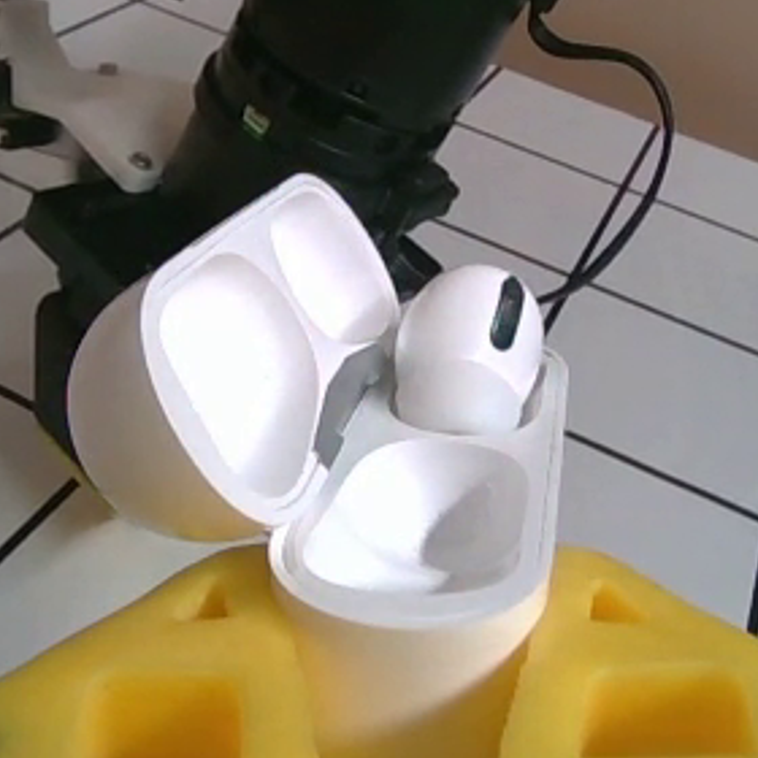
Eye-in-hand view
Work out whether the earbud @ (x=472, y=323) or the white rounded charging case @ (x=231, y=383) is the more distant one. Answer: My answer is the earbud.
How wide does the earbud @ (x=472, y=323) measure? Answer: It measures about 1.5 cm.
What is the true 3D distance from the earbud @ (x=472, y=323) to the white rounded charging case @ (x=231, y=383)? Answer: It's about 3.0 cm.
